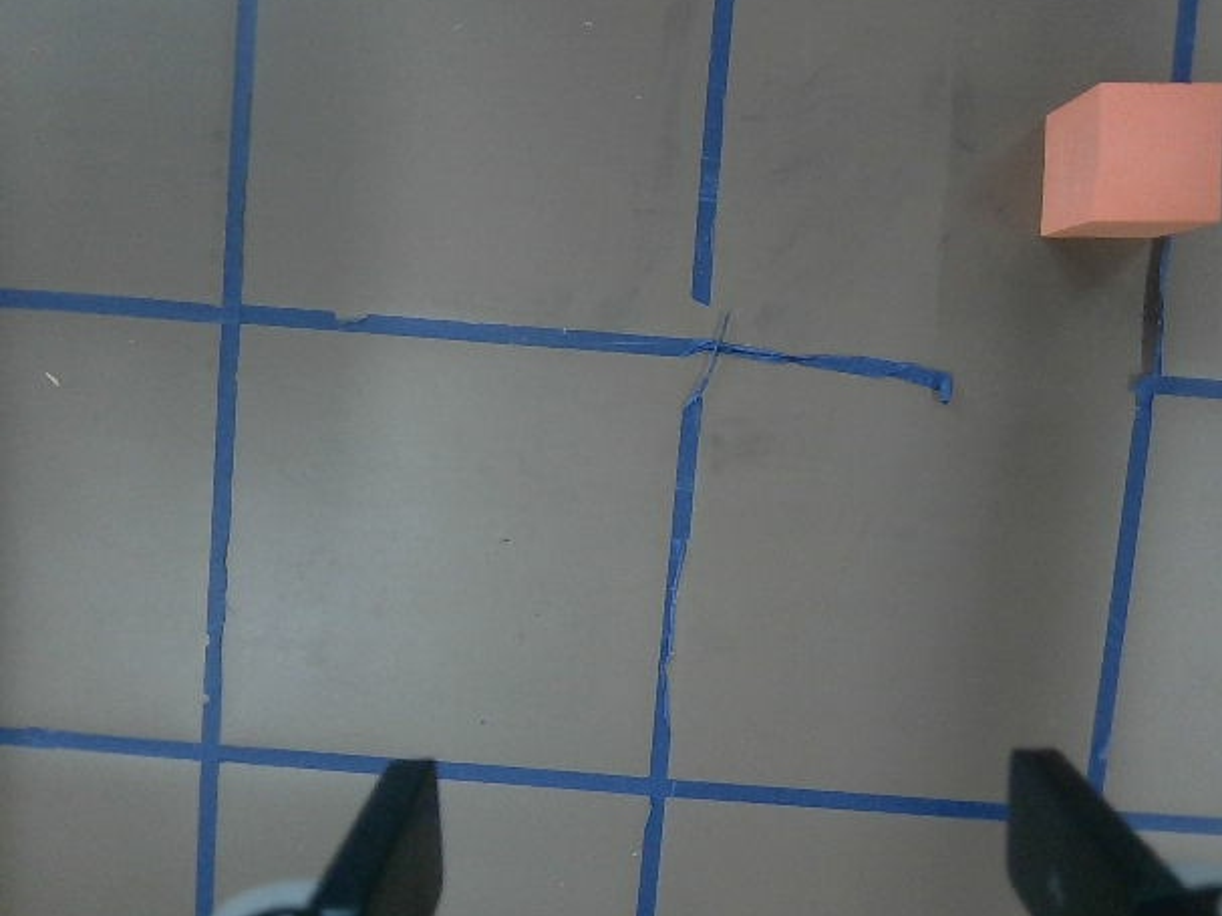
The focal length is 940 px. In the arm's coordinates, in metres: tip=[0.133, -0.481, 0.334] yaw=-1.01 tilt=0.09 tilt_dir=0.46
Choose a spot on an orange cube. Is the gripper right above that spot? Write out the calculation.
Orange cube: at (1134, 149)
Where the gripper would land: (672, 536)
Error right in the image ≈ 0.212 m
Error up in the image ≈ 0.179 m
Image right, in the arm's axes = (cos(yaw), sin(yaw)) = (cos(-1.01), sin(-1.01)) = (0.532, -0.847)
Image up, in the arm's axes = (-sin(yaw), cos(yaw)) = (0.847, 0.532)
Move = error right × image right + error up × image up = 0.212 × (0.532, -0.847) + 0.179 × (0.847, 0.532) = (0.264, -0.084) m
New position = tip + move = (0.133, -0.481) + (0.264, -0.084) = (0.397, -0.565) m
Distance to move = √(0.264² + (-0.084)²) = 0.277 m
Lined up (within 0.02 m)? 0.277 ≥ 0.02, so no
